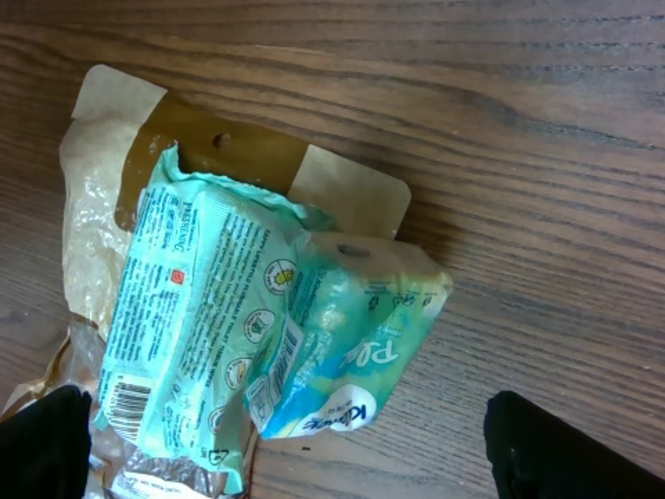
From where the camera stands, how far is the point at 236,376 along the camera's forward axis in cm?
16.0

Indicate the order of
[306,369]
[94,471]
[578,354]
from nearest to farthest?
[306,369], [578,354], [94,471]

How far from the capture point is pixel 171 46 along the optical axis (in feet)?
0.61

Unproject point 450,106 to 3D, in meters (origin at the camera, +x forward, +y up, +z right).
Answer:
(0.160, 0.050, 0.041)

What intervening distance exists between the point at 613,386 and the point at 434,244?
0.261 feet

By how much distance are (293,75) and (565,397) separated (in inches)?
6.26

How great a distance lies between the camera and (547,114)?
0.15 meters

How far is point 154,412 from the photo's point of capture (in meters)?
0.17

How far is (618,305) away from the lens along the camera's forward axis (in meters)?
0.16

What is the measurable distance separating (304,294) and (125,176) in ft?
0.32

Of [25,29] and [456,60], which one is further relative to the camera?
[25,29]

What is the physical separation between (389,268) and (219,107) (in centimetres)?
10.2

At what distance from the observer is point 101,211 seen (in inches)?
7.36

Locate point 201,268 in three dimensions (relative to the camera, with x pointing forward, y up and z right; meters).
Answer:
(0.163, -0.007, -0.048)

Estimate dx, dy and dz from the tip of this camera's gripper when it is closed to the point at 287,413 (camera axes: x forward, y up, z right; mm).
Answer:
(56, -21, -8)

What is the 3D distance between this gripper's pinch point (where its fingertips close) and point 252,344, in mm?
68

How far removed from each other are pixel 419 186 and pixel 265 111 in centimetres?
6.8

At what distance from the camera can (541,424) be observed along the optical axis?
3.09 inches

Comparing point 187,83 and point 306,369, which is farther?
point 187,83

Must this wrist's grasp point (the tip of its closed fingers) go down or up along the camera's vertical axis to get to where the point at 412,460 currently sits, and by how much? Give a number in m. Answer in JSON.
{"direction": "down", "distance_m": 0.058}

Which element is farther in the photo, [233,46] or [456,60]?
[233,46]

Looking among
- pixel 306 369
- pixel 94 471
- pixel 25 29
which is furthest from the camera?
pixel 94 471

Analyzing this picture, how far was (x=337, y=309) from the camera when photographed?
13.6cm

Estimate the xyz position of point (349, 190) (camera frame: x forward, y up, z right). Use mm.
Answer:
(174, 23, 6)

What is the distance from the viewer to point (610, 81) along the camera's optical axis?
0.474 feet

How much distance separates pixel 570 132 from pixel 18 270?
0.926 feet

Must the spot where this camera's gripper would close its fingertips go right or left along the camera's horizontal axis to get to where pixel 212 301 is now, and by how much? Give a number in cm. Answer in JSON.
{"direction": "left", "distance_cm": 3.6}
